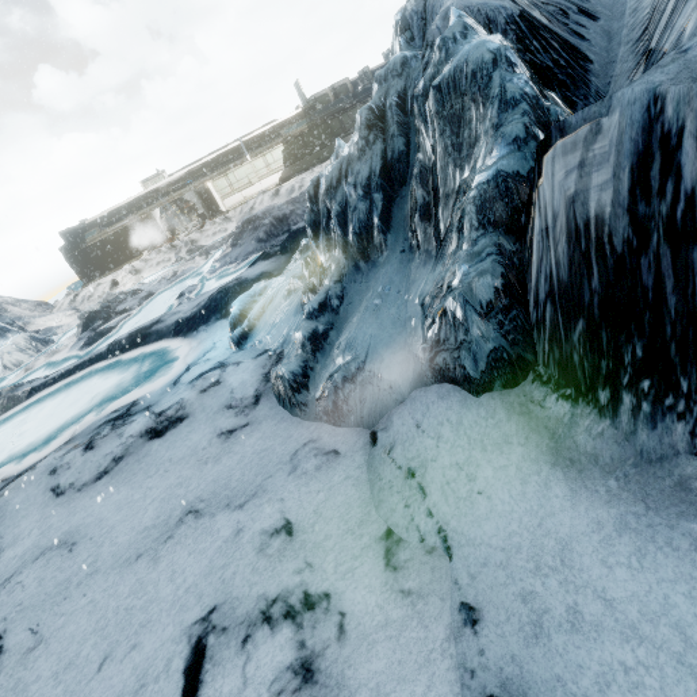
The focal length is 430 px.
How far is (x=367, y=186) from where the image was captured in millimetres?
6970

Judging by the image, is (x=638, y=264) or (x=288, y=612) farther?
(x=288, y=612)

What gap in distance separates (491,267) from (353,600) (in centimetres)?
355

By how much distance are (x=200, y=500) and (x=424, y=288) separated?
15.2ft

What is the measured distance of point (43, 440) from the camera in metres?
12.9

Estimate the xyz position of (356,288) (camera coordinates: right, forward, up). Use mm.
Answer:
(116, 7098, 998)

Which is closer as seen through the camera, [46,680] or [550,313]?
[550,313]

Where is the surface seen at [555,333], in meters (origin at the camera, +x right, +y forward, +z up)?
(1.93, 4.17, 0.15)

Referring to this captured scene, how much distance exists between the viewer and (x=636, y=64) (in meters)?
5.35

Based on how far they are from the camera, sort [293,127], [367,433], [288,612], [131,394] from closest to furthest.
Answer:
[288,612] < [367,433] < [131,394] < [293,127]

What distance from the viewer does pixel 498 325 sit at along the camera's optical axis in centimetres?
467

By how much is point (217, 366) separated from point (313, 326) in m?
4.27

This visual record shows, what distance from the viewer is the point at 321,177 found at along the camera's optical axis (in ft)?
26.2

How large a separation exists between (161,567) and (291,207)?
19353mm

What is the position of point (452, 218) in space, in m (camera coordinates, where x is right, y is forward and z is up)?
(1.21, 5.10, 1.54)

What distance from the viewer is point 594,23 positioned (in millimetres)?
6414

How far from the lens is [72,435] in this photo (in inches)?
458

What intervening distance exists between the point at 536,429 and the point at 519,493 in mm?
661

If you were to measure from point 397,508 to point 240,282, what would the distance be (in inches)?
468

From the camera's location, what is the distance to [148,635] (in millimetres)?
4930

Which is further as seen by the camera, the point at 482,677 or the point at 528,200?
the point at 528,200

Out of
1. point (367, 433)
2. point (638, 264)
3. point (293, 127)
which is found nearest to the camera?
point (638, 264)

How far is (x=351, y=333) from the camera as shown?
6.75 meters
